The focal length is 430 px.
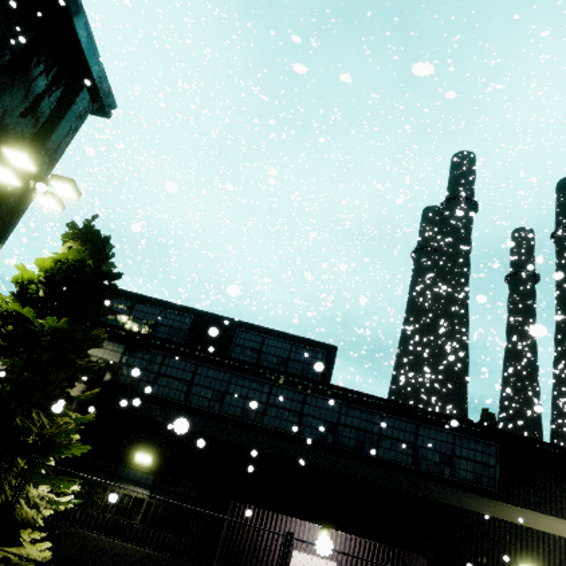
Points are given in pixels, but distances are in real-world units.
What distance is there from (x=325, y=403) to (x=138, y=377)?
644 centimetres

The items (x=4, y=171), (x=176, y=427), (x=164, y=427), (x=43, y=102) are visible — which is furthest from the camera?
(x=43, y=102)

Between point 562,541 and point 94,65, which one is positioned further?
point 94,65

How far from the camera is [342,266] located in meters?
10.1

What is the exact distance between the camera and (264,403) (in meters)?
14.3

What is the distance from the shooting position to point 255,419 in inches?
552

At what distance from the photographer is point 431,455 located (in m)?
13.8

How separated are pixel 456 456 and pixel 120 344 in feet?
39.6

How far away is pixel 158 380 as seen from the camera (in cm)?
1446

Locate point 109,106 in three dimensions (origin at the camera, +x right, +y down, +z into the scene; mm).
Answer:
(-6650, -6660, 16776)

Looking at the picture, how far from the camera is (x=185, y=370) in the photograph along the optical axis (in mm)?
14679

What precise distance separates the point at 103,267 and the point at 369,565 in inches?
504

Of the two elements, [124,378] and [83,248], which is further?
[124,378]

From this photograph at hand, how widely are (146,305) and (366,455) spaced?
11.3m

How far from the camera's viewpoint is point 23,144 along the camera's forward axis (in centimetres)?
1415

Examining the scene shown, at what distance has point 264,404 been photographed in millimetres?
14282

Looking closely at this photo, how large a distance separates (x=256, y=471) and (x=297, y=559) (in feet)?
11.8

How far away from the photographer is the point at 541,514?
13006mm

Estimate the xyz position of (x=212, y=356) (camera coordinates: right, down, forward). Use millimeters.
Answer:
(-2441, 2599, 14714)

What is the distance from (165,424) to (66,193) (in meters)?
7.63

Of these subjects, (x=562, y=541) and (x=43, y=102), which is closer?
(x=562, y=541)

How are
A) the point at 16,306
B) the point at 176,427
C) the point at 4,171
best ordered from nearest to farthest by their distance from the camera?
the point at 176,427 → the point at 16,306 → the point at 4,171

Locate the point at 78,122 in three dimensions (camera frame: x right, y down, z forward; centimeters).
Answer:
(-746, -576, 1593)
